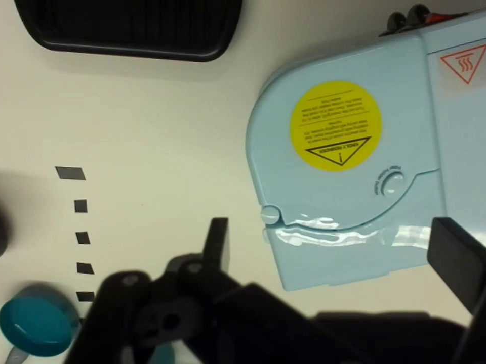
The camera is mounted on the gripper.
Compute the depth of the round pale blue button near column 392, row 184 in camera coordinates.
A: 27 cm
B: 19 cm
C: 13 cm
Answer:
A
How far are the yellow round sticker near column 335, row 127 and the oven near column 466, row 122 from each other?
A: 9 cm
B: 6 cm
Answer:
A
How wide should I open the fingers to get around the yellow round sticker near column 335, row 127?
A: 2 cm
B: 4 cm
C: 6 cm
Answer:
C
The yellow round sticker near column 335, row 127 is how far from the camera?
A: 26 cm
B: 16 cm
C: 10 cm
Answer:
A
